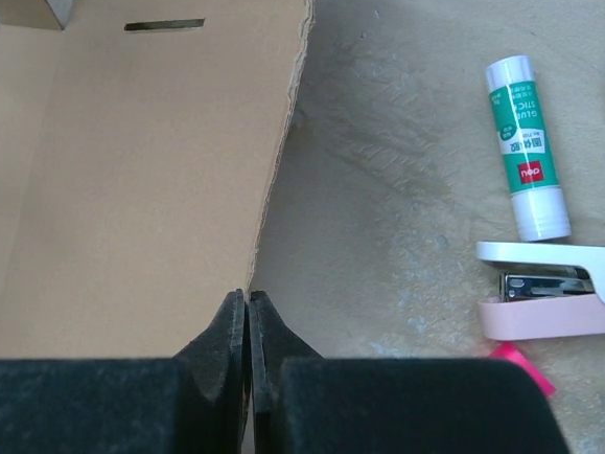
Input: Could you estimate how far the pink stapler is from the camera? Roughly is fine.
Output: Approx. 18 cm.
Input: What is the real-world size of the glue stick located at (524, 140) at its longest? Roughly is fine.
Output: Approx. 8 cm.
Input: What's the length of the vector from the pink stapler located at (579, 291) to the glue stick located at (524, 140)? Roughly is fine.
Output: Approx. 7 cm.
